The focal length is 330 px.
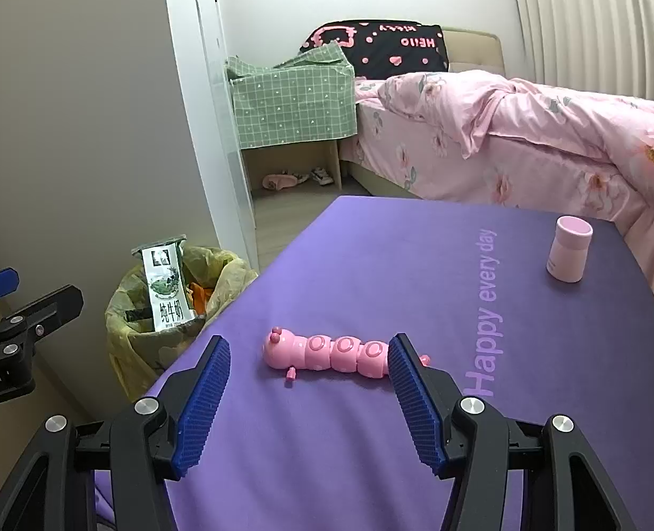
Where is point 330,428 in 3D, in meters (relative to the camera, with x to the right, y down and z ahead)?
(0.004, 0.127, 0.235)

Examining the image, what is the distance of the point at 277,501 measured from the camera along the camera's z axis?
185 millimetres

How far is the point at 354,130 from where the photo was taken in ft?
5.64

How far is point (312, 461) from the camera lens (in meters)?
0.21

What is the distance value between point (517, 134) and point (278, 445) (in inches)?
31.05

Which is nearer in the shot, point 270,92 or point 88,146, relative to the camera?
point 88,146

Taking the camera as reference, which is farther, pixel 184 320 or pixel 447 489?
pixel 184 320

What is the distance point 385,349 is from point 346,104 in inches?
67.78

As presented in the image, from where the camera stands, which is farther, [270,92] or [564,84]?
[564,84]

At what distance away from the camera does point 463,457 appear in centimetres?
6.3

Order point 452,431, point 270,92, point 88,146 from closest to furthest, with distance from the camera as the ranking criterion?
point 452,431 → point 88,146 → point 270,92

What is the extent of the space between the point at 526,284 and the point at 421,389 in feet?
1.07

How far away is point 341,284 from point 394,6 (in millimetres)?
2459

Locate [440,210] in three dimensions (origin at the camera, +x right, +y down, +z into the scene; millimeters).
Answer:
(191, -92, 525)

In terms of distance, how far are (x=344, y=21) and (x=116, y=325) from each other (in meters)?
2.30

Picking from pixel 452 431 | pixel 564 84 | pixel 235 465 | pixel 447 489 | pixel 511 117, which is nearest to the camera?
pixel 452 431

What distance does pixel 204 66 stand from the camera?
624 mm

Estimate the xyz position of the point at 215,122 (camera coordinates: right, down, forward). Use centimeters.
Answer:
(-26.8, -35.2, 72.1)

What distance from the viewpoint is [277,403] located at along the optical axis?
26.0 cm

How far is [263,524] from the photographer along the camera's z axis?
0.17 meters

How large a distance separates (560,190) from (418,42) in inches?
76.18

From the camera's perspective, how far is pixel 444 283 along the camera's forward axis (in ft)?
1.21

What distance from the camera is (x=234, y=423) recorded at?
0.24 metres
